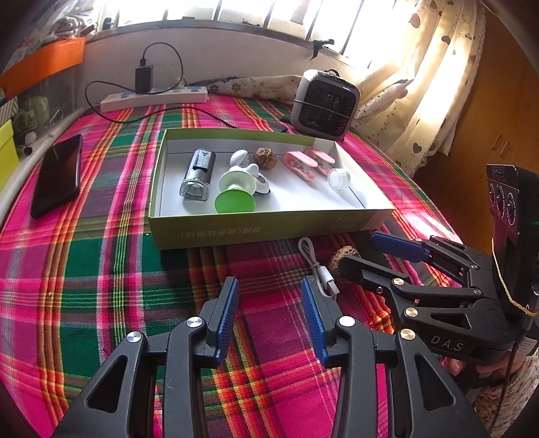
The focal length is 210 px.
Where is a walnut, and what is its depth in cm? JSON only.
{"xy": [264, 157], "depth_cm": 22.9}
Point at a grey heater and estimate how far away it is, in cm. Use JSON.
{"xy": [326, 101], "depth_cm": 31.9}
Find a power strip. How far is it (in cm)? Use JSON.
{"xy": [188, 95], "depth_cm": 36.0}
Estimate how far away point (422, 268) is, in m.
0.210
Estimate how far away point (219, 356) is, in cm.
6.7
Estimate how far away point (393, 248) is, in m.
0.165
